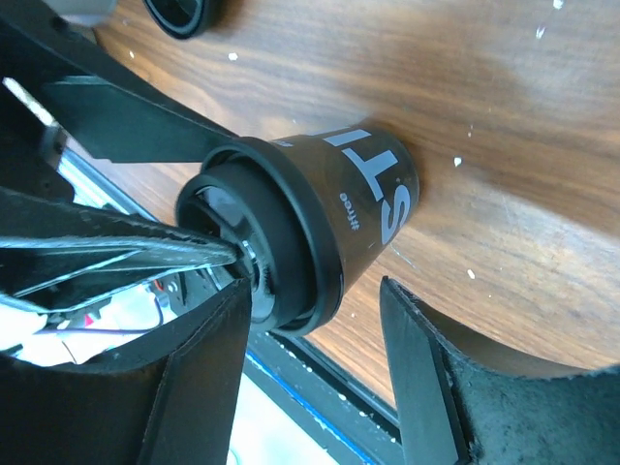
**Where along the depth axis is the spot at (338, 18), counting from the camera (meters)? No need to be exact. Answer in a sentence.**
The distance between the lens and the spot at (338, 18) is 0.20 m.

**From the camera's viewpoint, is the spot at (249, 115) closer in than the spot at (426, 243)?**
nope

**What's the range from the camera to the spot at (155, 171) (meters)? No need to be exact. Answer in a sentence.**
Along the camera's viewing axis, the spot at (155, 171) is 0.43 m out.

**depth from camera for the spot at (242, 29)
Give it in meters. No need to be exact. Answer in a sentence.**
The range from the camera to the spot at (242, 29) is 0.25 m.

